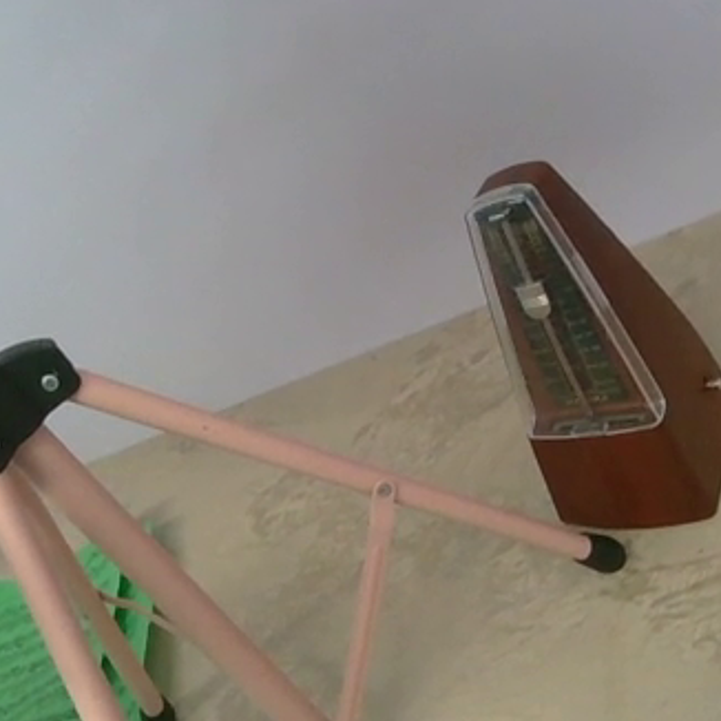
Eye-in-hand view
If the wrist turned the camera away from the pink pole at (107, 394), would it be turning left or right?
right
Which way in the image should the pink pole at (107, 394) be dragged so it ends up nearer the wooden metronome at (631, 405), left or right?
right
